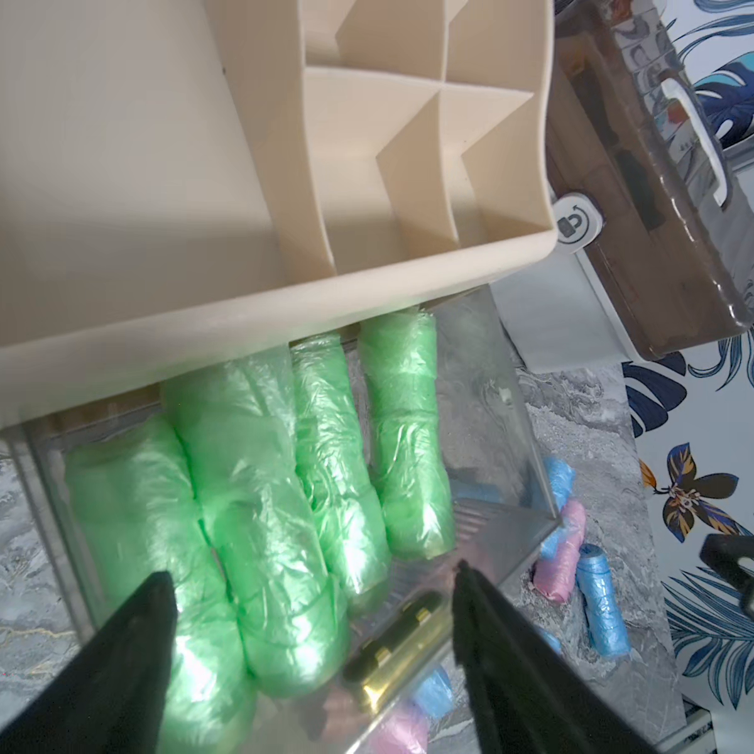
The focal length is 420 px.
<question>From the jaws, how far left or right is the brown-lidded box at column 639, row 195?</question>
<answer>right: 29.2 cm</answer>
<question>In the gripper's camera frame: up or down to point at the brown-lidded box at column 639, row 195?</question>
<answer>up</answer>
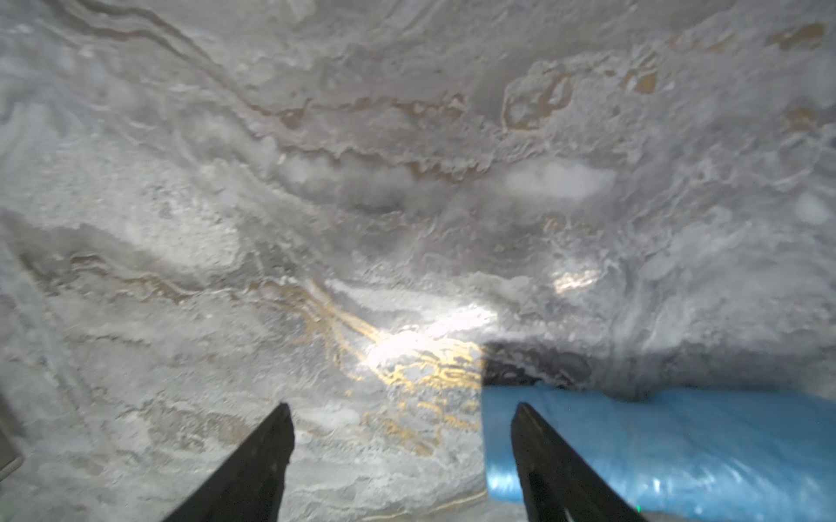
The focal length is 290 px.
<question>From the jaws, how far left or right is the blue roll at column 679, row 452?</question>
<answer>right: 8.5 cm</answer>
